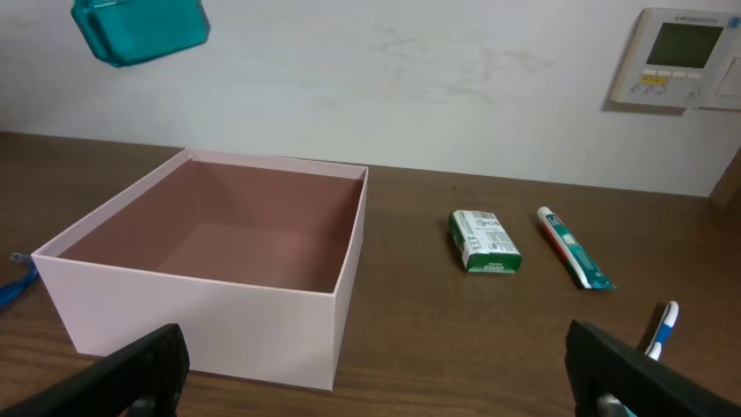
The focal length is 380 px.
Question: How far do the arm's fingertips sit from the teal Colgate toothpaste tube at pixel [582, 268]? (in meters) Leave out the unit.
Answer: 0.381

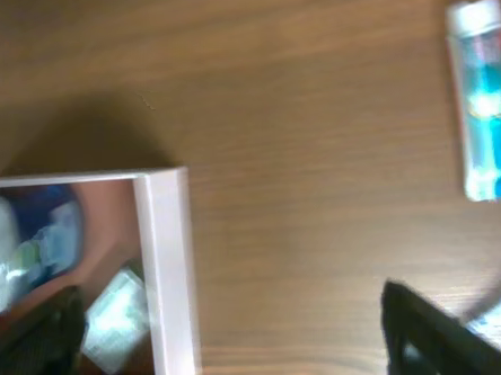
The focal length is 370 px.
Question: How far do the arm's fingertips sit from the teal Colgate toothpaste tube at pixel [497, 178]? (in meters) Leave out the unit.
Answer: 0.277

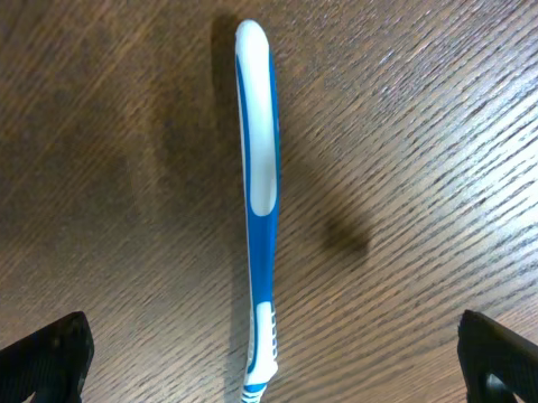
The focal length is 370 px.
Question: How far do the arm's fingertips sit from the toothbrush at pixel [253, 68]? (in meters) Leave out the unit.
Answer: 0.067

